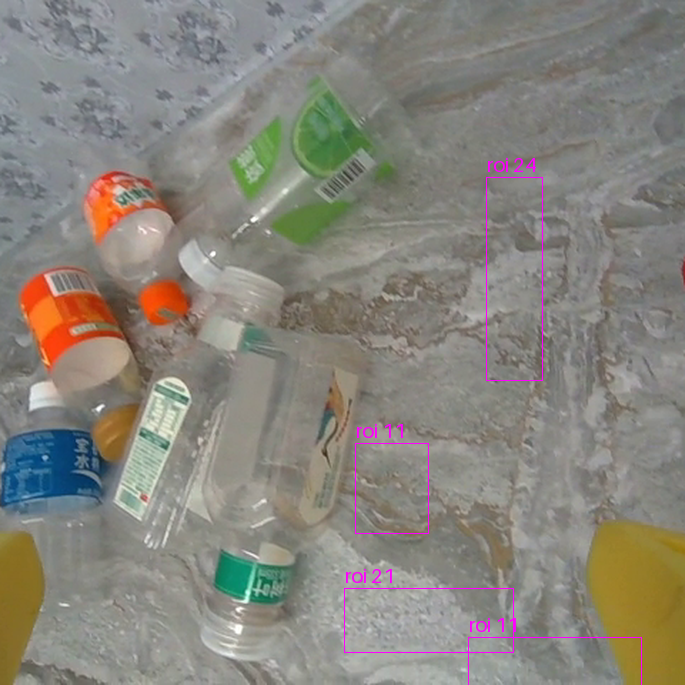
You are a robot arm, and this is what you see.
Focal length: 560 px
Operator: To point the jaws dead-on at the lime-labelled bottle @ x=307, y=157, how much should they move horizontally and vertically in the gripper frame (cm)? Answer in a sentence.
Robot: You point straight at the lime-labelled bottle @ x=307, y=157 after moving 0.1 centimetres to the left and 3.5 centimetres up.
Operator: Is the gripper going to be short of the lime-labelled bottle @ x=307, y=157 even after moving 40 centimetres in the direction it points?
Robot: No.
